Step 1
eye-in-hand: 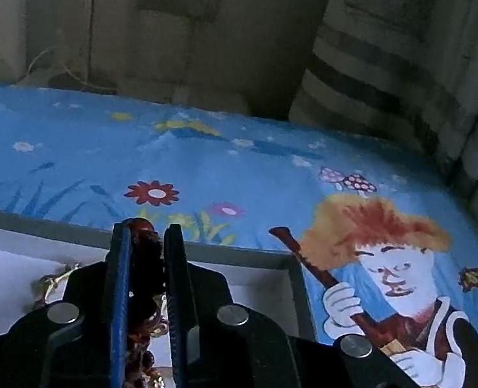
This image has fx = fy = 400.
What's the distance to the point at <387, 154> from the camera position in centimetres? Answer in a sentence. The point at <387, 154> sits about 47 centimeters away.
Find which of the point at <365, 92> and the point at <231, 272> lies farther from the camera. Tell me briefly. The point at <365, 92>, I'd say.
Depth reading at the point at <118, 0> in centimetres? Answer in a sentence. The point at <118, 0> sits about 76 centimeters away.
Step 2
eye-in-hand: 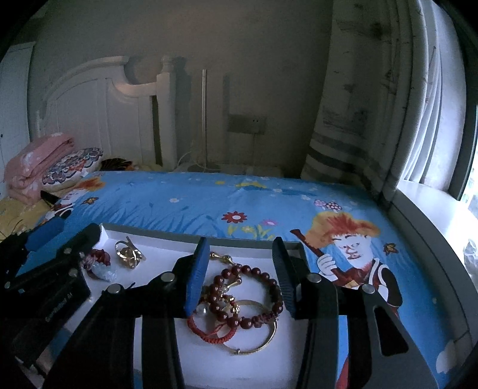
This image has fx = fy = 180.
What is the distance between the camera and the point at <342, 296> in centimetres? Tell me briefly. 7 centimeters from the camera.
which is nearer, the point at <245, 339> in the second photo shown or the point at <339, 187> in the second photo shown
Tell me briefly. the point at <245, 339> in the second photo shown
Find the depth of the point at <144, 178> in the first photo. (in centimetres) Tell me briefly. Roughly 32 centimeters from the viewpoint.
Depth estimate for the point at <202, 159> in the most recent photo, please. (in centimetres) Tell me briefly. About 87 centimeters from the camera.
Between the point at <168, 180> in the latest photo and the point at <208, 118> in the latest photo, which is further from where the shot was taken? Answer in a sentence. The point at <208, 118> in the latest photo is farther.
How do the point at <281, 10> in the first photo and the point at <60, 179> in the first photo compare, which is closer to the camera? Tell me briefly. The point at <60, 179> in the first photo.
